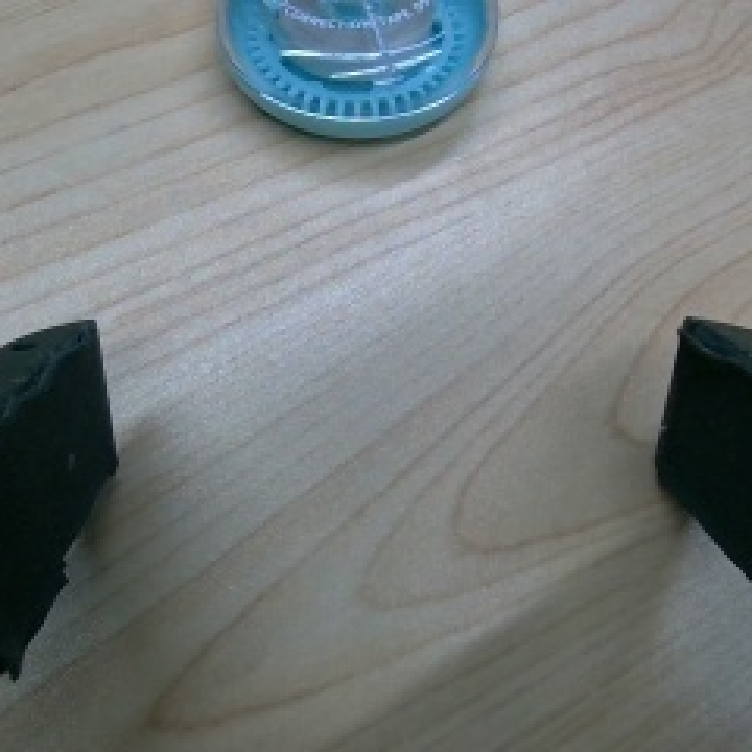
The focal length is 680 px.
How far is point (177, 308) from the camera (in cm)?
11.2
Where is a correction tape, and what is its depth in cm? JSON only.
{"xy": [358, 70], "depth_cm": 12.2}
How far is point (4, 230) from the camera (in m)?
0.12
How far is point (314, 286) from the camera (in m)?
0.11
